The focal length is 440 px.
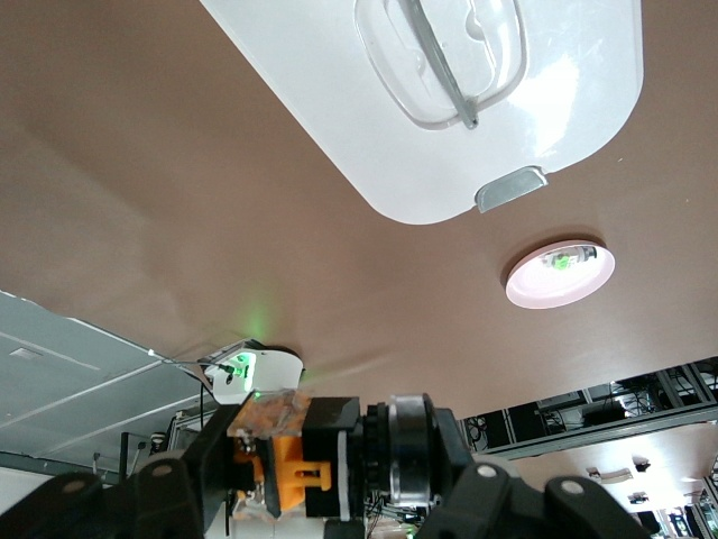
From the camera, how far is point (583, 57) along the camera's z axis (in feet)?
0.994

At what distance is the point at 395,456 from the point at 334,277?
0.613m

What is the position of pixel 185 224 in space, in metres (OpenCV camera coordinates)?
(-0.251, -0.071, 0.615)

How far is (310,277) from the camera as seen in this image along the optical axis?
733mm

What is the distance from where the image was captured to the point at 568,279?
2.521 ft

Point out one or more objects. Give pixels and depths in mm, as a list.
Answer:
- switch (286, 463): 128 mm

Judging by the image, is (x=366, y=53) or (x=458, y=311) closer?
(x=366, y=53)

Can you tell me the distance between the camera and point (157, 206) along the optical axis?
23.02 inches

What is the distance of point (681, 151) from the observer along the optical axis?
571 millimetres

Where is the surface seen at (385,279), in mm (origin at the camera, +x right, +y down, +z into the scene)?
(39, 8, 751)

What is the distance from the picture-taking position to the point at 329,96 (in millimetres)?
314

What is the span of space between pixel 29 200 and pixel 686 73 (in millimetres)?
810

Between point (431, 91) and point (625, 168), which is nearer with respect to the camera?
point (431, 91)

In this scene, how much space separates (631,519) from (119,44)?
0.518 meters

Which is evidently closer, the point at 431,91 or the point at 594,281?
the point at 431,91

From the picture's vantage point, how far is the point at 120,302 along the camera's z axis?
75.0cm

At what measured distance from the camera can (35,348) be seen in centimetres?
249.3

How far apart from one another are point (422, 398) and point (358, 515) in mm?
41
